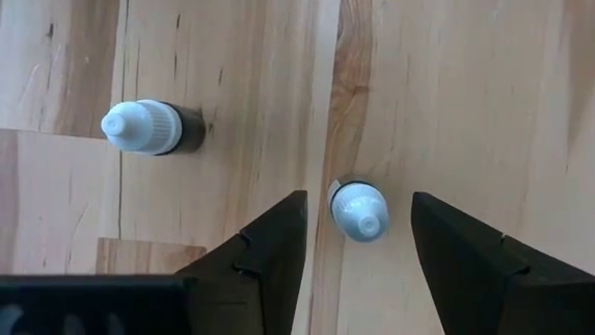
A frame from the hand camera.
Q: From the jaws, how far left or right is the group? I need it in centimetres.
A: Left 0.3 cm
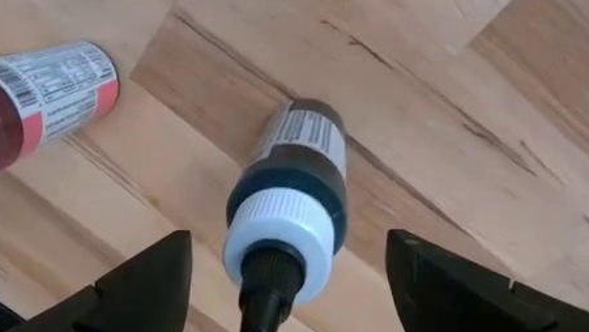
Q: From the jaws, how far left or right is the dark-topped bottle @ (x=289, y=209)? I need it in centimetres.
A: Left 0.2 cm
